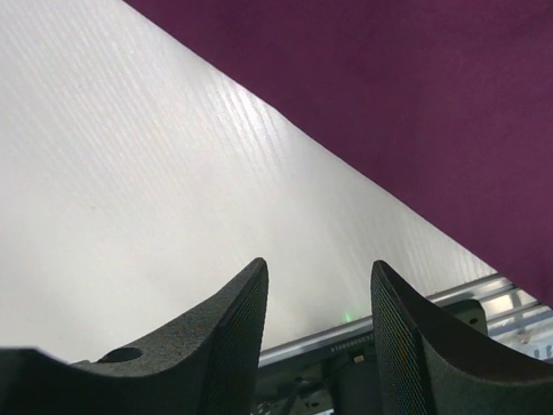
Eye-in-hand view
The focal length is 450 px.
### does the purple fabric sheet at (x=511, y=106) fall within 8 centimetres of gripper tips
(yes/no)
No

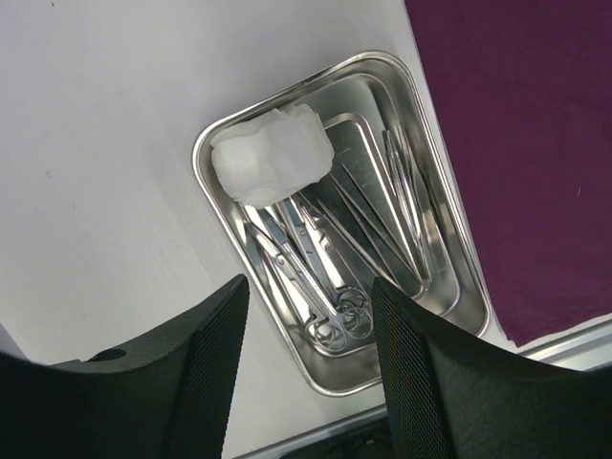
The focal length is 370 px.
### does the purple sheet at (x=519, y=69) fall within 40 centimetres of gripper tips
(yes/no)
Yes

